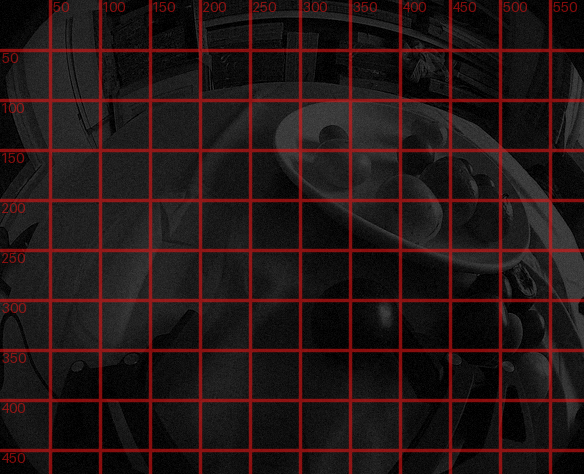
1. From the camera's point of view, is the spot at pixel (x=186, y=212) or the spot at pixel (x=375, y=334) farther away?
The spot at pixel (x=186, y=212)
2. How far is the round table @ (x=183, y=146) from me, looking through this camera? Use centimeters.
24.0 centimetres
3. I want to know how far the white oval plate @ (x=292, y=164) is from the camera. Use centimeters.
14.2 centimetres
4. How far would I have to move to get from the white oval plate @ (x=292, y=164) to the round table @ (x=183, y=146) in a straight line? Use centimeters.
18.5 centimetres
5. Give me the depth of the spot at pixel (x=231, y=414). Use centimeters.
8.2 centimetres
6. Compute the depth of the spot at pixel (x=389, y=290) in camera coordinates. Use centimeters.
12.5 centimetres
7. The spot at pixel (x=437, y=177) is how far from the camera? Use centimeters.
11.9 centimetres
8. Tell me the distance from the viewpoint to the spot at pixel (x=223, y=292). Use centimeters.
11.8 centimetres
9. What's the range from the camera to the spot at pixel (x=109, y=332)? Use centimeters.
10.0 centimetres
